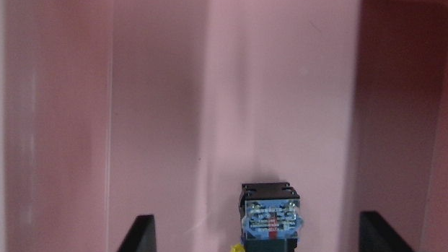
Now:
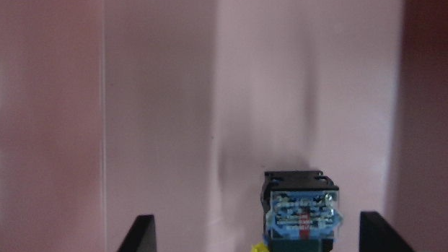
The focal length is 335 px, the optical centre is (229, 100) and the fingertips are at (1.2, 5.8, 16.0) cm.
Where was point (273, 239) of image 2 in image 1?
[248, 239]
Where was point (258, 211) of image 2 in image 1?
[236, 217]
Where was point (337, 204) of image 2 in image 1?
[299, 210]
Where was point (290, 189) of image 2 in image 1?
[261, 198]
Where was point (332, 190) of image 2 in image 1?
[295, 198]
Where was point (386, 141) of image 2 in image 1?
[342, 158]
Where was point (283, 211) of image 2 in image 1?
[255, 217]
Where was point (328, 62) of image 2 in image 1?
[295, 97]
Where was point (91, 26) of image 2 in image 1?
[101, 66]
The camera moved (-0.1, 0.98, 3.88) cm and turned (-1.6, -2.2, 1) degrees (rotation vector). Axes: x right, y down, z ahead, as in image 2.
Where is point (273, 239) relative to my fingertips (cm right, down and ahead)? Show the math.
In image 1: (248, 239)
Lens distortion: small
Corrected for the turn = (248, 239) rotated by (1.6, 2.2, -1) degrees = (263, 228)
Shift in y = 228 − 239 = -11 px
Pixels from centre = 228 − 100 = 128 px
Depth = (focal length × move down − pixels from centre × move ahead) / shift = (335 × 0.98 − 128 × 3.88) / (-11) = (328.3 − 496.64) / (-11) = -168.34 / (-11) = 15.3 cm
Right of the camera = (x − centre x) × depth / focal length = (273 − 229) × 15.3 / 335 = 2.0 cm
Down from the camera = (y − centre y) × depth / focal length = (239 − 100) × 15.3 / 335 = 6.3 cm
From the fingertips = (right, down, depth) − fingertips = (2.0, 6.3, 15.3) − (1.2, 5.8, 16.0) = (0.8, 0.5, -0.7) cm
Between the fingers? yes
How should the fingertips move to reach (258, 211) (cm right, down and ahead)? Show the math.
In image 1: (236, 217)
Lens distortion: small
Corrected for the turn = (236, 217) rotated by (1.6, 2.2, -1) degrees = (251, 207)
Shift in x = 251 − 258 = -7 px, too small to triangulate
Estimated depth ≈ 18.4 cm
Right of the camera = (x − centre x) × depth / focal length = (258 − 229) × 18.4 / 335 = 1.6 cm
Down from the camera = (y − centre y) × depth / focal length = (211 − 100) × 18.4 / 335 = 6.1 cm
From the fingertips = (right, down, depth) − fingertips = (1.6, 6.1, 18.4) − (1.2, 5.8, 16.0) = (0.4, 0.3, 2.4) cm
Between the fingers? no
